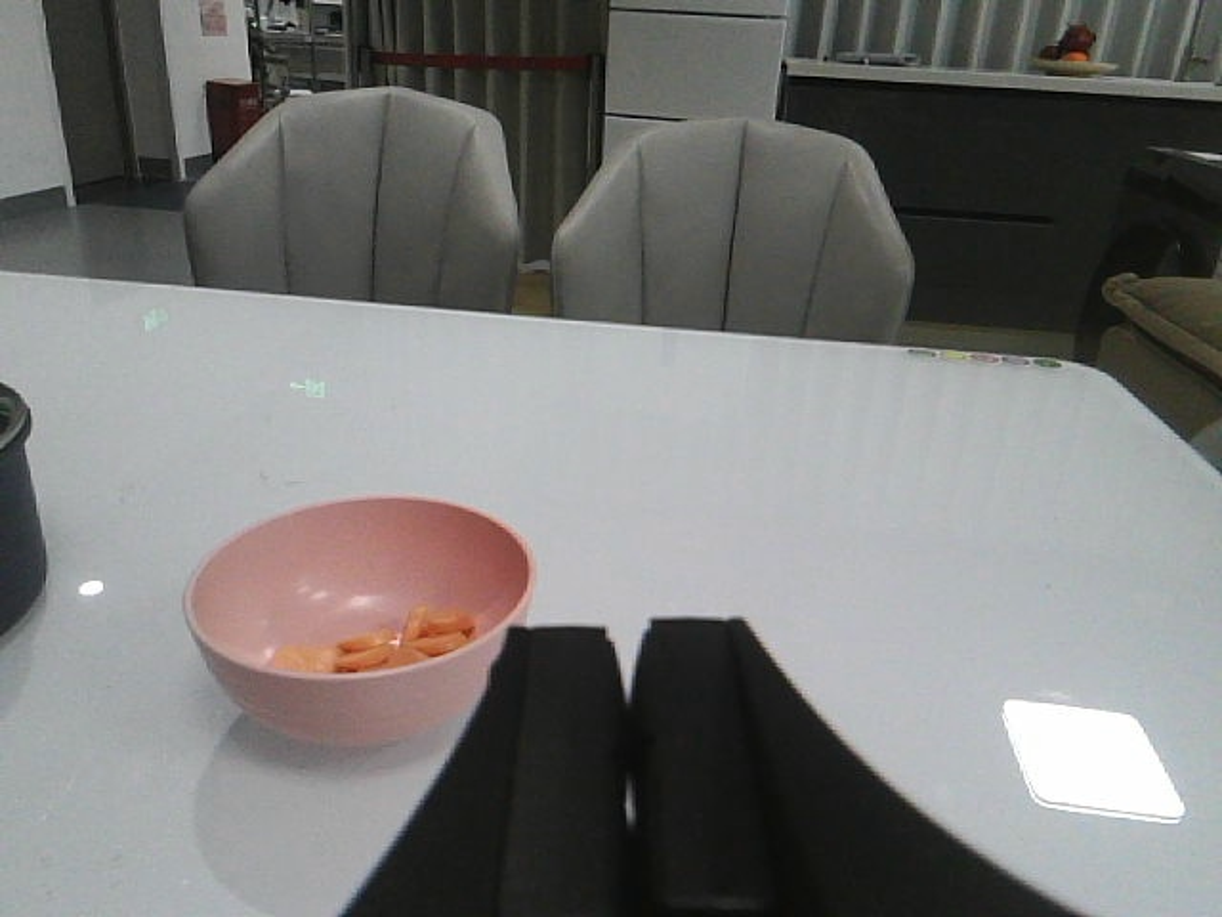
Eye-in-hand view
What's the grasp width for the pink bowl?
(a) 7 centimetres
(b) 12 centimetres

b

